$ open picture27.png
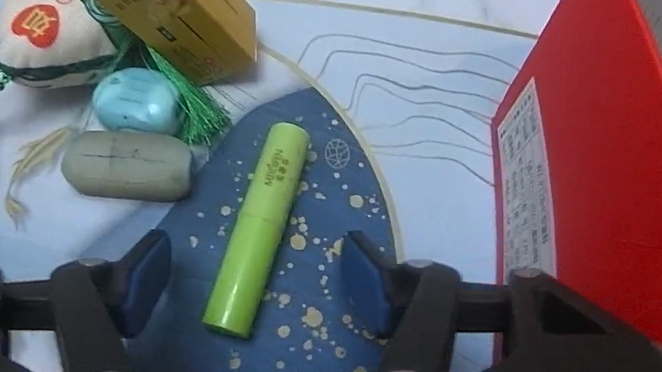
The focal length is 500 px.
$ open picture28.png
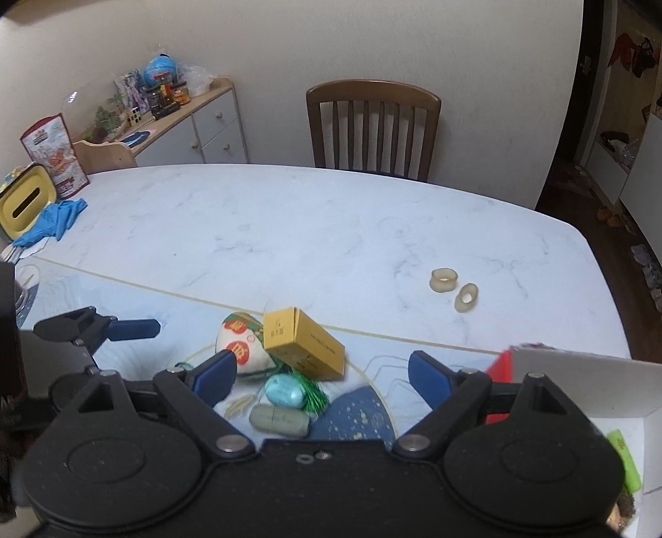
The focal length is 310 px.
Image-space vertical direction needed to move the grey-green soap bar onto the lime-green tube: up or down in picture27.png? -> Down.
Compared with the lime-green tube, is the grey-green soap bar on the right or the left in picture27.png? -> Left.
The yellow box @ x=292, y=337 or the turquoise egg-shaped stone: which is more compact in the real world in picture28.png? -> The turquoise egg-shaped stone.
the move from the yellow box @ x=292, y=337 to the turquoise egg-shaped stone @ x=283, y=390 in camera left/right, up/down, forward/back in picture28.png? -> 0.012 metres to the left / 0.053 metres down / 0.026 metres forward.
